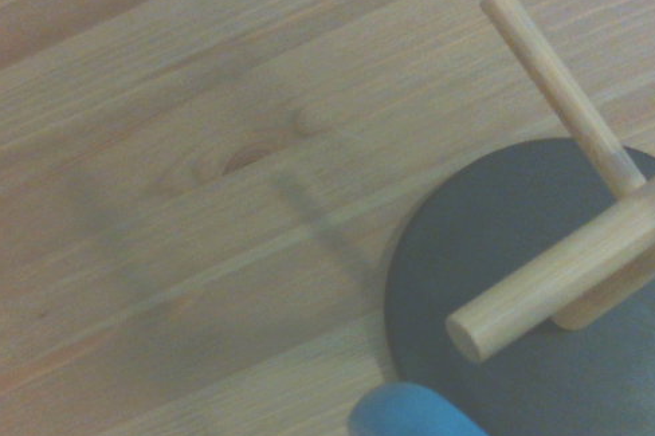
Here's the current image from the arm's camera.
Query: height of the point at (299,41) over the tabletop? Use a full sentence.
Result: Measured up from the tabletop, the point at (299,41) is at 0.0 cm.
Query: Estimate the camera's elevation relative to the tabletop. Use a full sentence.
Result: The lens's height over the tabletop is 37.4 cm.
